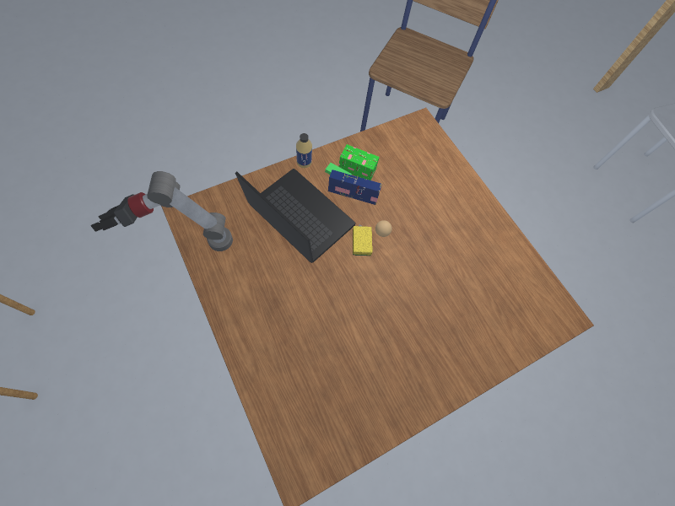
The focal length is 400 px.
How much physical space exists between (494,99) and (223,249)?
2.14m

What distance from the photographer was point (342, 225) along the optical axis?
1.40 m

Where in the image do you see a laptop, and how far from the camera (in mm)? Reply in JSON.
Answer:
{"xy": [299, 212], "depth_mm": 1410}

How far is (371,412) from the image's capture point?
1.17 m

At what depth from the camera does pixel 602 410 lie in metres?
1.85

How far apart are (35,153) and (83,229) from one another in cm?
58.4

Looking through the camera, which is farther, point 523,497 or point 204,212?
point 523,497

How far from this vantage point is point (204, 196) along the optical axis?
1.42m

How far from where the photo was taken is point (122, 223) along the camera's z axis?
120.5 cm

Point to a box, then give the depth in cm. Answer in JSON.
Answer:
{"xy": [359, 162], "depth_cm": 144.0}

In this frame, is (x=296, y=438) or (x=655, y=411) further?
(x=655, y=411)

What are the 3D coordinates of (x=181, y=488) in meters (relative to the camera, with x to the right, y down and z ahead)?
(-0.620, 0.939, 1.610)

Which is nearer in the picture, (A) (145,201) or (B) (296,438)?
(B) (296,438)

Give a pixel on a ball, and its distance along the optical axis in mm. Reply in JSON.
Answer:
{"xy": [383, 228], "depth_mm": 1361}

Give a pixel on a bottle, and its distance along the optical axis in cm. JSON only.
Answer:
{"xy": [304, 151], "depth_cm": 141.6}

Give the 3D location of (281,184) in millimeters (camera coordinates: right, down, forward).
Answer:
(-202, -247, 1453)

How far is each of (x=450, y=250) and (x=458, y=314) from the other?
0.23m

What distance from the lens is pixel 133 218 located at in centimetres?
122.2

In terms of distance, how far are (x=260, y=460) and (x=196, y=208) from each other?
111.3cm

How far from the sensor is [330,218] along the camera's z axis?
1.41m

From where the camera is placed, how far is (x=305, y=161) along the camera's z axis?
1.47 m
